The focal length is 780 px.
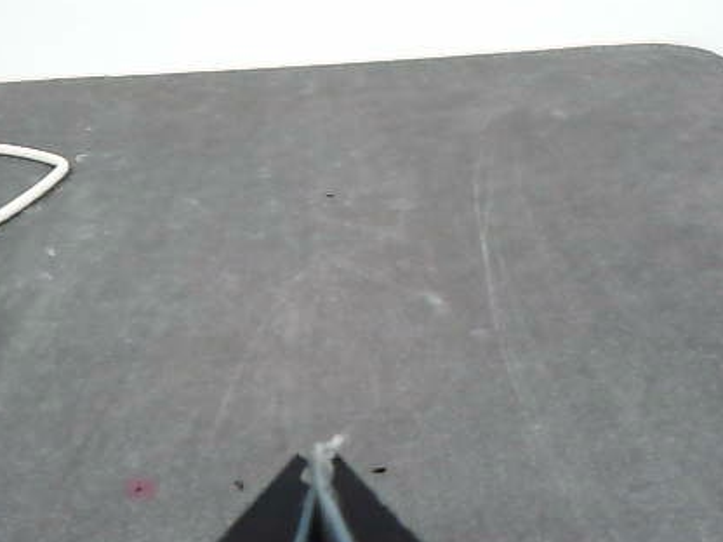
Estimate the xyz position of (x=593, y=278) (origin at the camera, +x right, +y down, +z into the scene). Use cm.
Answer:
(11.8, 0.4, 40.6)

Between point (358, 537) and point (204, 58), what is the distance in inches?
26.68

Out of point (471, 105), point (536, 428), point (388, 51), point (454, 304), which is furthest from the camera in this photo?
point (388, 51)

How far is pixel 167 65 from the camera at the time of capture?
2.356 ft

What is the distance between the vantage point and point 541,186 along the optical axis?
1.650ft

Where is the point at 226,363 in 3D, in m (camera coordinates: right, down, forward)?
(-0.060, 0.041, 0.345)

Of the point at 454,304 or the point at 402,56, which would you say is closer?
the point at 454,304

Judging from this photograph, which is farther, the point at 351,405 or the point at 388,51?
the point at 388,51

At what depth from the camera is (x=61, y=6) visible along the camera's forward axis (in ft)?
2.235

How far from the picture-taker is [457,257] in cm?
42.7

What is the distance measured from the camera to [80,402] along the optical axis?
322mm

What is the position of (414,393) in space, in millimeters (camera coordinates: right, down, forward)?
(22, 52, 327)

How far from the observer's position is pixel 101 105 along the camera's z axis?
2.124 feet

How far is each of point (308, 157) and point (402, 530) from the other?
46.3 centimetres

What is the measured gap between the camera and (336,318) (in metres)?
0.376

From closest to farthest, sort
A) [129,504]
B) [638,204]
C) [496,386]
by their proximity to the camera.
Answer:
[129,504] < [496,386] < [638,204]

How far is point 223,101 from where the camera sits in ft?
2.142

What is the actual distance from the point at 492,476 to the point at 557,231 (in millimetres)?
200

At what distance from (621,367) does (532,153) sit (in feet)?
0.784

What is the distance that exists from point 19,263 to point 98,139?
183 millimetres

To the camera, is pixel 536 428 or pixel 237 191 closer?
pixel 536 428

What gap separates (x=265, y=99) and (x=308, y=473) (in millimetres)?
565

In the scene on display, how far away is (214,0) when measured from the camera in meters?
0.696
